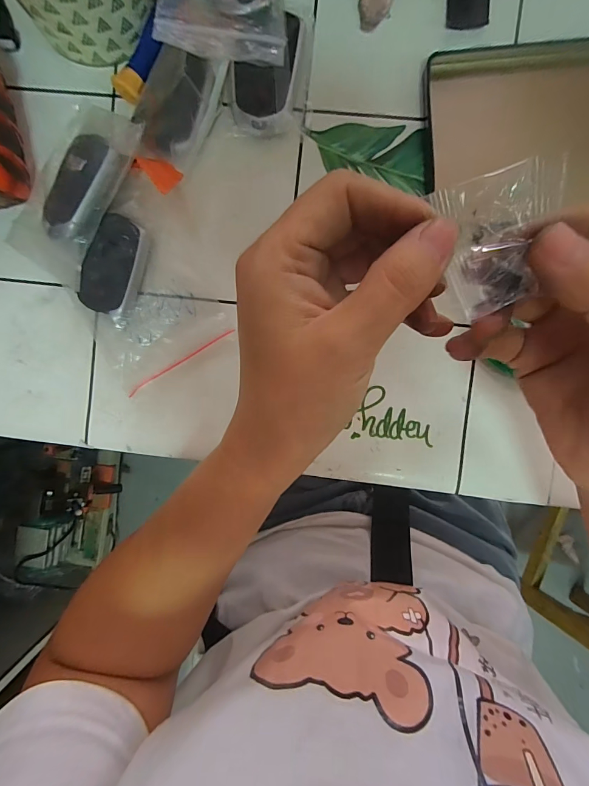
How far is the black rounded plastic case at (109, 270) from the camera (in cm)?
22.2
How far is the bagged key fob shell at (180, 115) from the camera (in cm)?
20.6
